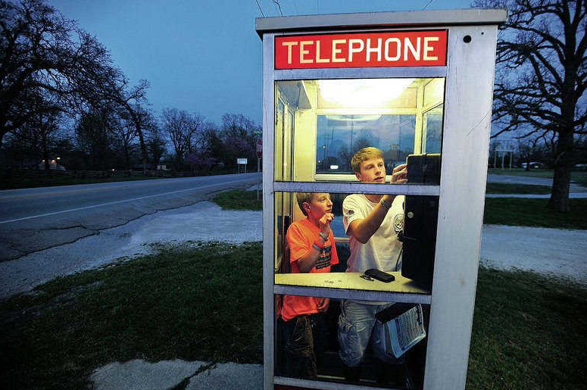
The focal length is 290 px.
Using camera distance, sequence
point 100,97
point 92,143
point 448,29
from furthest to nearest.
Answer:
1. point 92,143
2. point 100,97
3. point 448,29

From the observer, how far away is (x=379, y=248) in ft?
8.73

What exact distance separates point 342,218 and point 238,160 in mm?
25450

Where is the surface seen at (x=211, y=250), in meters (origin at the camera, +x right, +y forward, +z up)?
(-1.85, 6.52, -1.25)

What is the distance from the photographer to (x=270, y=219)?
1855 mm

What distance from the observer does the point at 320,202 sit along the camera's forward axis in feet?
8.66

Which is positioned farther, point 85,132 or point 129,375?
point 85,132

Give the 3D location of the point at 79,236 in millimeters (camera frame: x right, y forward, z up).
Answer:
(-5494, 7371, -1068)

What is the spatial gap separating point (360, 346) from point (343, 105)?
2.20 m

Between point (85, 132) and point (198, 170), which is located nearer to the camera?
point (85, 132)

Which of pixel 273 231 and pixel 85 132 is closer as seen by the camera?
pixel 273 231

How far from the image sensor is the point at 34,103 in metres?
17.6

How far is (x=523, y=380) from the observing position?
8.49 feet

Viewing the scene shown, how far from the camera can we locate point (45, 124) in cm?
2467

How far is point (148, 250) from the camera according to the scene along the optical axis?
647 cm

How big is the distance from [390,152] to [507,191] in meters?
22.9

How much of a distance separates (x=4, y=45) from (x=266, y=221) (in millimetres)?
24896

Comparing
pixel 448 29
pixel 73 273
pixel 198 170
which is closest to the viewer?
pixel 448 29

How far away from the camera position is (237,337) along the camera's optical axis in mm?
3237

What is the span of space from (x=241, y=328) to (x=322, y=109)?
8.73 feet

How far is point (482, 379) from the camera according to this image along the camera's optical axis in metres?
2.59

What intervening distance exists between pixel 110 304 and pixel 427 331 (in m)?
4.01

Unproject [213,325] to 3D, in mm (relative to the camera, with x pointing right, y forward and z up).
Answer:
(-963, 3450, -1563)
